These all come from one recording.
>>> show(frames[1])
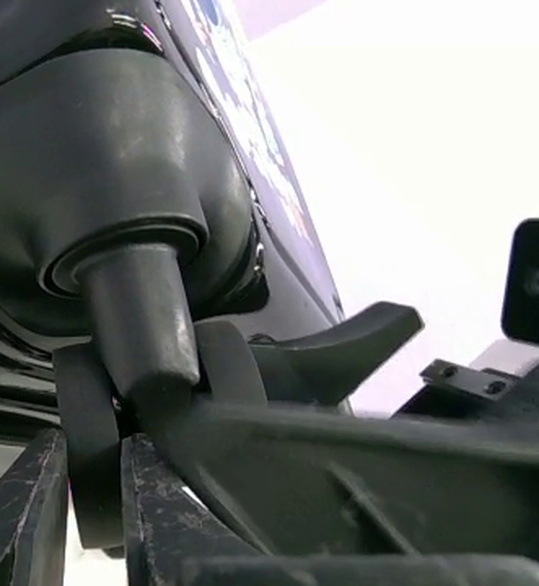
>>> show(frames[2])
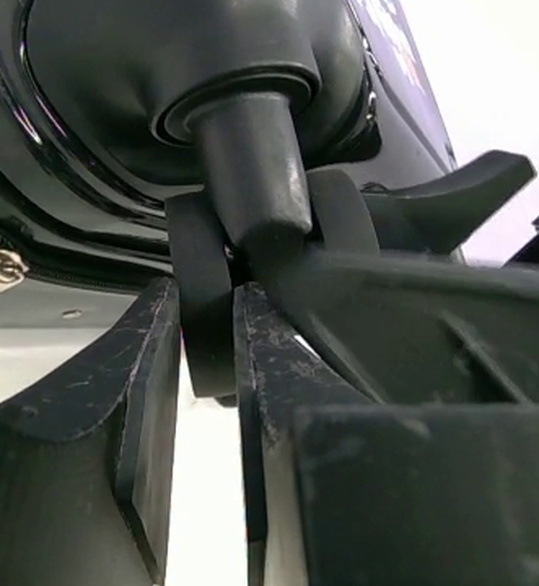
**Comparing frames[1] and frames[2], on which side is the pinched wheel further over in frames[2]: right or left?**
Right

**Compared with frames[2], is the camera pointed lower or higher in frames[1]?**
Higher

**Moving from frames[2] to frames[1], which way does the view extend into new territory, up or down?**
Up

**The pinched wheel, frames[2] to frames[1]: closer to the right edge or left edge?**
Left edge

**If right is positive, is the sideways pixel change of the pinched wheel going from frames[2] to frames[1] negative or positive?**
Negative

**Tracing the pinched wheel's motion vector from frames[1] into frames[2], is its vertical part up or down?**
Up

